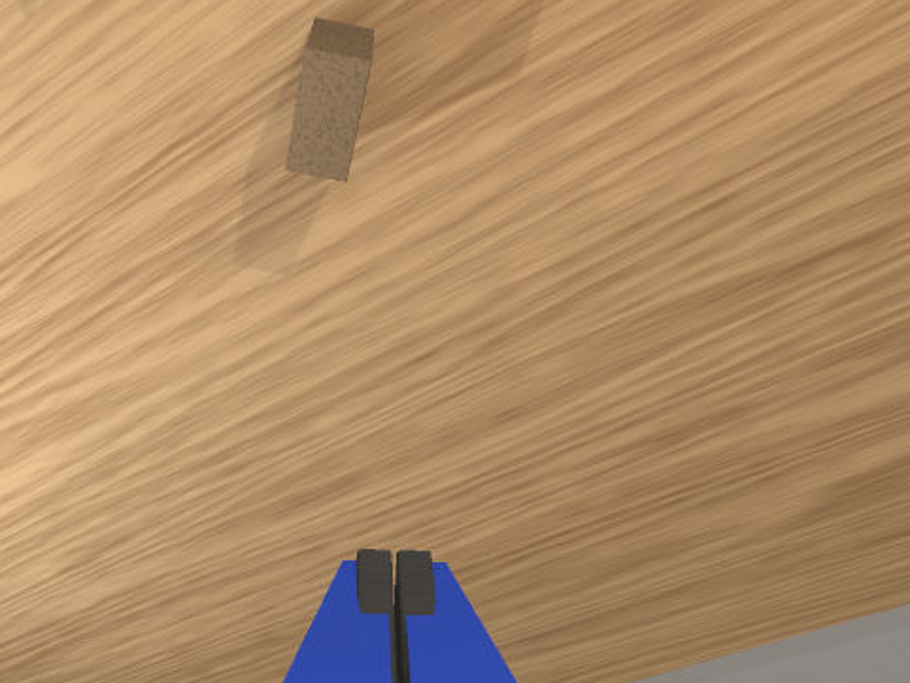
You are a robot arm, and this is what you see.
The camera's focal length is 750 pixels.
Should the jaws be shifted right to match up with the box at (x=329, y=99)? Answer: No.
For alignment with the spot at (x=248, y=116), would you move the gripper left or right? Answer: Left.
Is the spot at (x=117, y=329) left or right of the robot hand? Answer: Left.
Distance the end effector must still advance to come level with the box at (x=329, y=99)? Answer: 25.9 cm.
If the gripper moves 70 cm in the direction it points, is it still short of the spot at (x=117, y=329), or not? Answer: No.
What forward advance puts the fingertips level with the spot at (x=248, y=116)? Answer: 32.0 cm.
